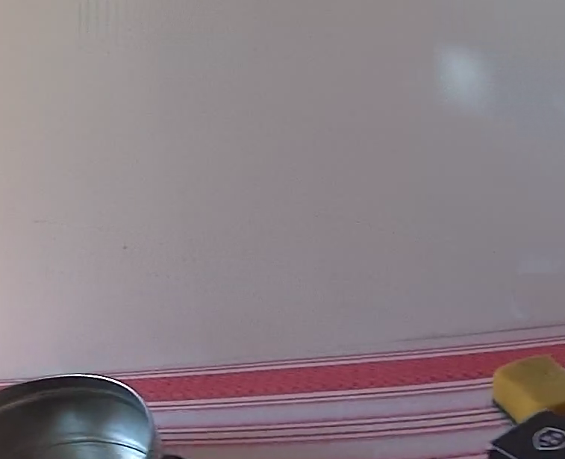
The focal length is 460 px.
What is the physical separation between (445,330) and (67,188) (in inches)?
16.81

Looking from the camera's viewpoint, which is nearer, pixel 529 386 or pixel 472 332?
pixel 529 386

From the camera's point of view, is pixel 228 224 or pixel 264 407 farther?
pixel 228 224

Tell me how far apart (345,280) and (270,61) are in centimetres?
22.2

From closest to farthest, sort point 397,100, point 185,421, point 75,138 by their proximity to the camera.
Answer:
point 185,421 → point 397,100 → point 75,138

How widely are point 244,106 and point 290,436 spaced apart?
0.955ft

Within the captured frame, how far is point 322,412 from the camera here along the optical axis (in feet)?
1.091

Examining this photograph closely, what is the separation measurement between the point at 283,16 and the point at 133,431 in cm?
37.1

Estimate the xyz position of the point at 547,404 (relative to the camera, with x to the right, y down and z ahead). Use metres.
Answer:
(0.161, 0.103, 0.232)

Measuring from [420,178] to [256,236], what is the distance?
0.163 meters

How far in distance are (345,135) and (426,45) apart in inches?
4.51

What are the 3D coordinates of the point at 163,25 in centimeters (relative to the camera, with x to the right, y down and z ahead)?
(-12.6, -20.7, 42.2)

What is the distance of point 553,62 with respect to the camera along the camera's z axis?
0.372 meters

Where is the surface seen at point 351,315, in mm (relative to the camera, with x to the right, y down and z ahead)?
(68, 84, 441)

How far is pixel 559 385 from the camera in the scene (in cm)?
24.8

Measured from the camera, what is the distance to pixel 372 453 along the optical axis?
0.267m

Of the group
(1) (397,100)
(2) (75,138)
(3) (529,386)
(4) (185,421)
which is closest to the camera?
(3) (529,386)

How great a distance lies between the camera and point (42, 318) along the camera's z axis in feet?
1.639

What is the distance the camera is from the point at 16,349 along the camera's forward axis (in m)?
0.517

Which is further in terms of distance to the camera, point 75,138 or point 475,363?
point 75,138

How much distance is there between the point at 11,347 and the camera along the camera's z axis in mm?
517

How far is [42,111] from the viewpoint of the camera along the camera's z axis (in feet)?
1.498

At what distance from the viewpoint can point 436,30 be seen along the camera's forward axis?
0.386 meters
